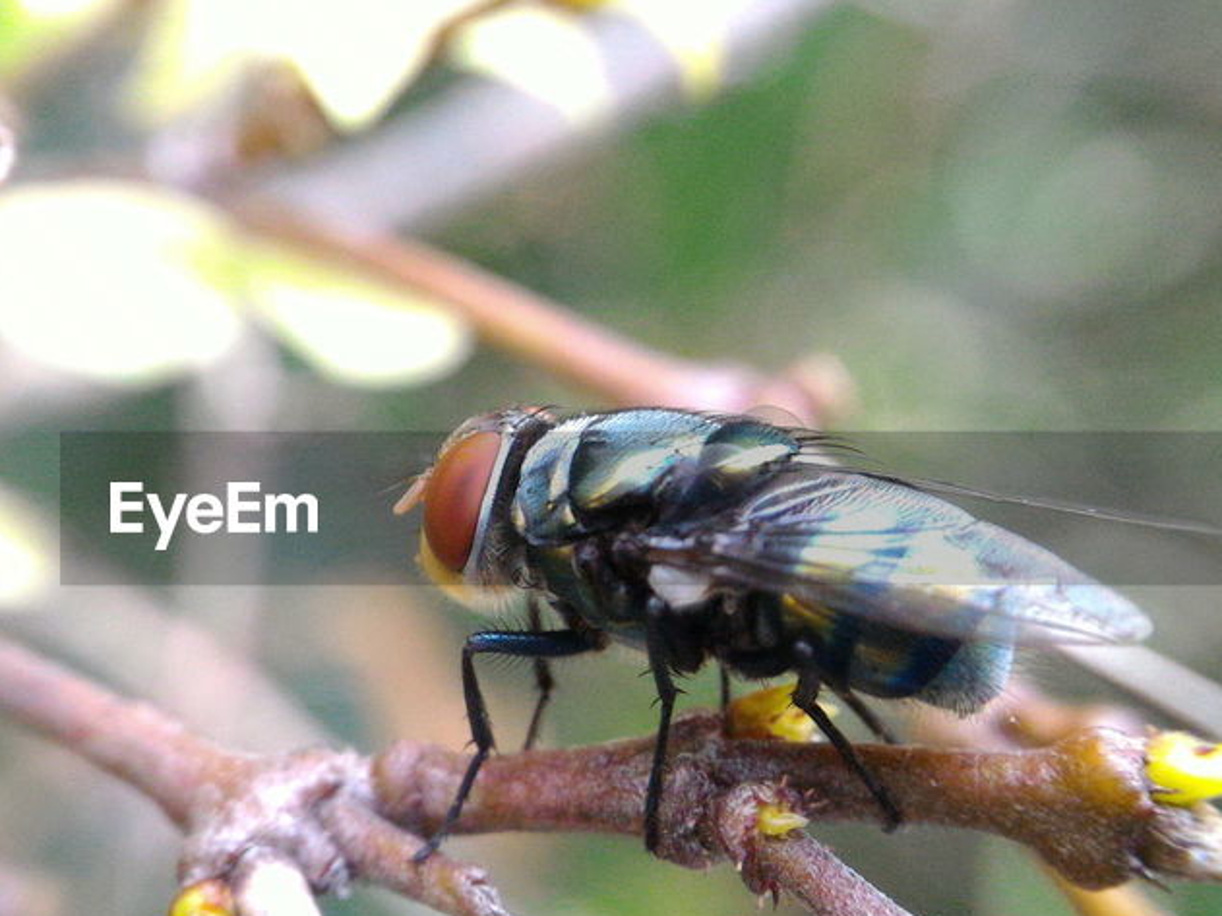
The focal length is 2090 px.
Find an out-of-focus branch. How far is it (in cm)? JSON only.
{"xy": [562, 330], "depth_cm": 3.4}
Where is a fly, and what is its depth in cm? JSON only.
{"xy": [733, 570], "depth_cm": 2.7}
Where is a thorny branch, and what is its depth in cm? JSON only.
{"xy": [417, 787], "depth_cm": 2.3}
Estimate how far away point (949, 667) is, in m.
0.026
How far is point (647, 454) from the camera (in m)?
0.029
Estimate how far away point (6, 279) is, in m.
0.035
